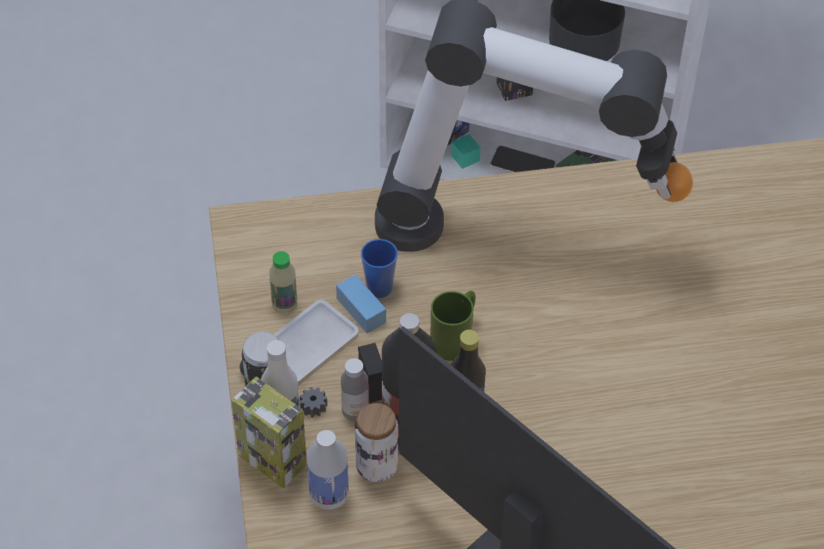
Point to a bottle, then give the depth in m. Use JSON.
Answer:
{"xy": [282, 284], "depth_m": 3.132}

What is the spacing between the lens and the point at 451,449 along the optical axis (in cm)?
274.8

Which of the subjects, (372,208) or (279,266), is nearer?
(279,266)

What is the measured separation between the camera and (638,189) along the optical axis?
338.7cm

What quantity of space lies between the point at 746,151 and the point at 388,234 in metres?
0.725

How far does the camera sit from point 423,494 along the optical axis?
297.4cm

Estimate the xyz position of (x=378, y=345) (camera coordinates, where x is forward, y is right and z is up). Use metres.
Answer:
(3.160, -0.058, -0.124)

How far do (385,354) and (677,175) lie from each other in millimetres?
601

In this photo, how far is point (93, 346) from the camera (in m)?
4.252

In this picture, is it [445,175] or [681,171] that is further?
[445,175]

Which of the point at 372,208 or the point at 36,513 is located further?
the point at 36,513

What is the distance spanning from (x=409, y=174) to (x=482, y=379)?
42.2 cm

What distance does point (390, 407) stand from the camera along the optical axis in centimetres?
293.7

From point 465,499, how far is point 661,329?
1.880ft

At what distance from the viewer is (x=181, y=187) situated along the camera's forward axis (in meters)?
4.560

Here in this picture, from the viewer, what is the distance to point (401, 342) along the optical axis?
104.78 inches

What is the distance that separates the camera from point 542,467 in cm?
255.6

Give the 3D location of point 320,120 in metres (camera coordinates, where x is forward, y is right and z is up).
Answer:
(4.705, -0.239, 0.403)
